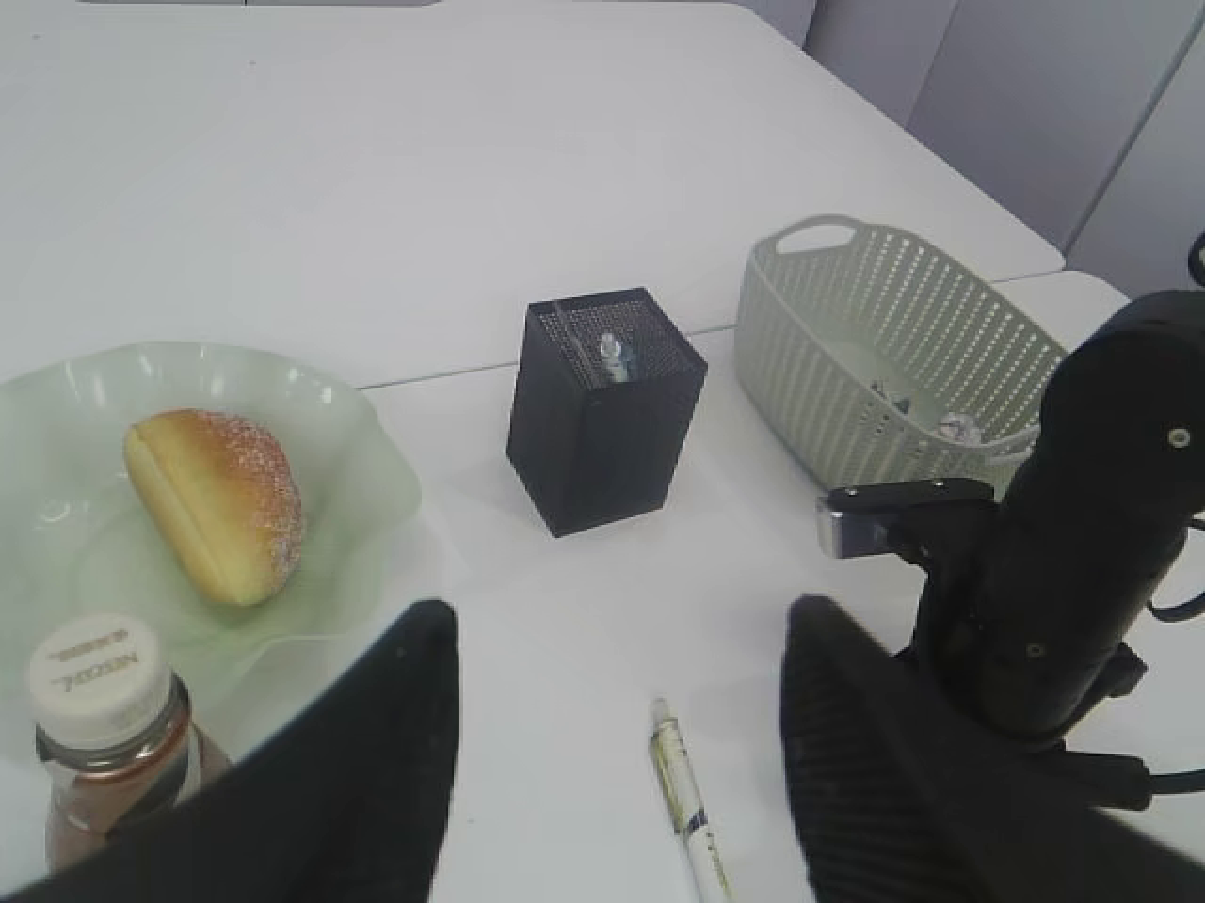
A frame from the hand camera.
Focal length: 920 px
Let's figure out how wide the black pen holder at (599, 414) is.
96 millimetres
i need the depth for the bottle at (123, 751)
241 millimetres
